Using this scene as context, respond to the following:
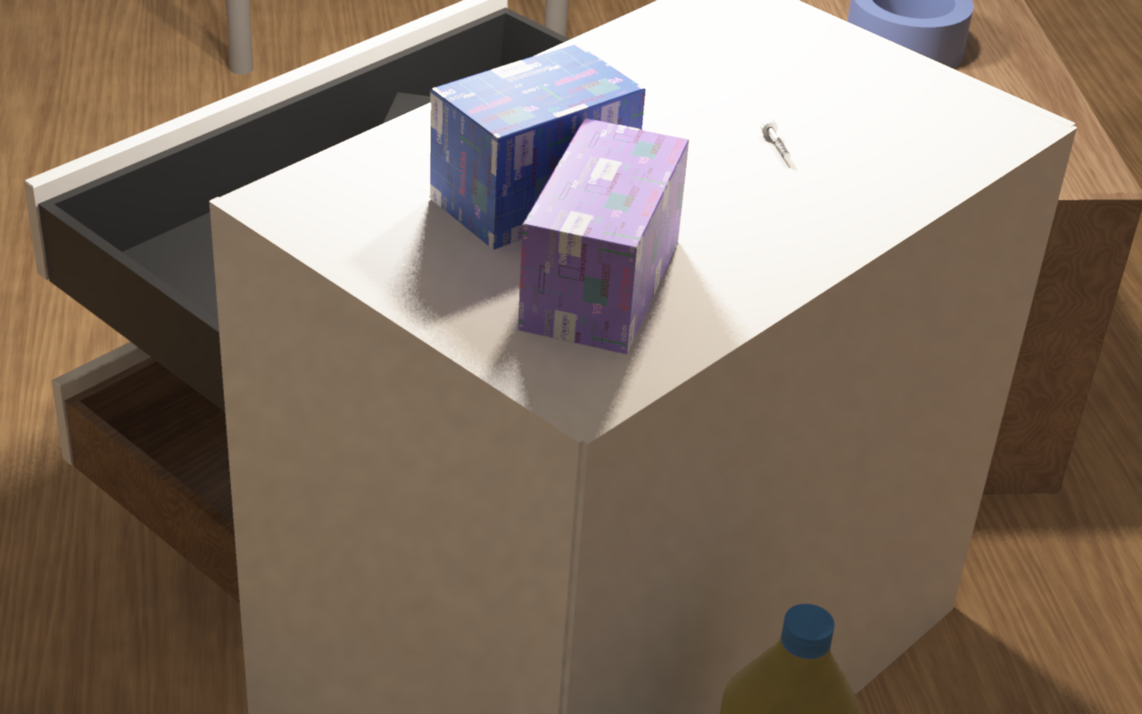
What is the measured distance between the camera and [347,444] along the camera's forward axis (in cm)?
113.0

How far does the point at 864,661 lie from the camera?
4.719 ft

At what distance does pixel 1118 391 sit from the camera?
1792mm

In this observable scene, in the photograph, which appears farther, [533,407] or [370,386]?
[370,386]

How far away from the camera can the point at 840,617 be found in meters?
1.35

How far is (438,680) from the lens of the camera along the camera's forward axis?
3.855 ft

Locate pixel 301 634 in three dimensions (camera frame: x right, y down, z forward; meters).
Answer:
(-0.189, 0.194, 1.286)

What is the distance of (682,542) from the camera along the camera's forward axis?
3.607ft

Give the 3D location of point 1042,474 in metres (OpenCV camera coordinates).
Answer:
(0.425, 0.106, 1.650)

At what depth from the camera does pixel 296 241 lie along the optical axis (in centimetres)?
109.5

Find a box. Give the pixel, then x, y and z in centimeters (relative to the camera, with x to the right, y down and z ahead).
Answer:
(518, 134), at (-3.0, -12.9, 106.0)

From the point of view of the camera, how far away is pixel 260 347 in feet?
3.79

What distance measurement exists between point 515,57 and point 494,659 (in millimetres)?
667

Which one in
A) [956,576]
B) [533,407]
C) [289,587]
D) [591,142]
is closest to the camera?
[533,407]

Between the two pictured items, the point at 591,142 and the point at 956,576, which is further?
the point at 956,576

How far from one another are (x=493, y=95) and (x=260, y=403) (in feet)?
0.86

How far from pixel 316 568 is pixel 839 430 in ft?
1.18

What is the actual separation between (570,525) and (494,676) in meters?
0.17
